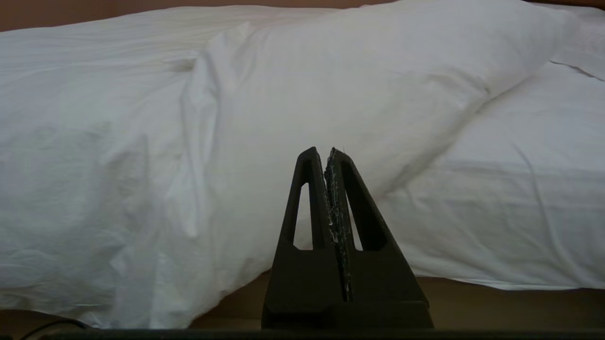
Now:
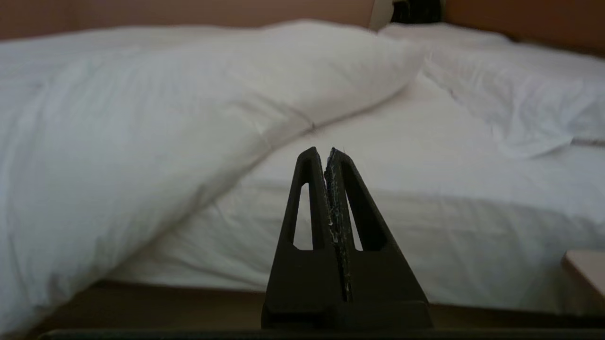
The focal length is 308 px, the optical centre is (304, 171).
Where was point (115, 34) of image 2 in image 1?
[175, 12]
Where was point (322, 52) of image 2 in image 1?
[495, 22]
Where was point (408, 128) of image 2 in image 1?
[569, 106]
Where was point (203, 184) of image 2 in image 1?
[406, 164]
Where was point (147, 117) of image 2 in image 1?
[338, 92]
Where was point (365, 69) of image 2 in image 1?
[532, 42]
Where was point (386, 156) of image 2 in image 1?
[574, 135]
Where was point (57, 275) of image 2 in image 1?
[249, 261]
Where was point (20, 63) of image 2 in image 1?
[120, 41]
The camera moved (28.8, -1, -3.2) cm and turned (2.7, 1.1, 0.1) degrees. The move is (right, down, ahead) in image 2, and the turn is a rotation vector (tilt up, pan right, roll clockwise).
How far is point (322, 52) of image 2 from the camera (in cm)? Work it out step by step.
In image 1: (495, 22)
Lens distortion: small
Without the rotation = (495, 22) rotated by (-2.7, -1.1, -0.1) degrees = (483, 41)
Parallax in x = 483 - 322 = 161 px
Pixels from centre = 483 - 304 = 179 px
Depth = (focal length × move right - pixels from centre × move ahead) / parallax = (308 × 28.8 - 179 × (-3.2)) / 161 = (8870.4 - (-572.8)) / 161 = 9443.2 / 161 = 58.7 cm
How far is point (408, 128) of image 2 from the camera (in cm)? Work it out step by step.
In image 1: (569, 106)
Lens distortion: small
Without the rotation = (569, 106) rotated by (-2.7, -1.1, -0.1) degrees = (557, 121)
Parallax in x = 557 - 408 = 149 px
Pixels from centre = 557 - 304 = 253 px
Depth = (focal length × move right - pixels from centre × move ahead) / parallax = (308 × 28.8 - 253 × (-3.2)) / 149 = (8870.4 - (-809.6)) / 149 = 9680 / 149 = 65.0 cm
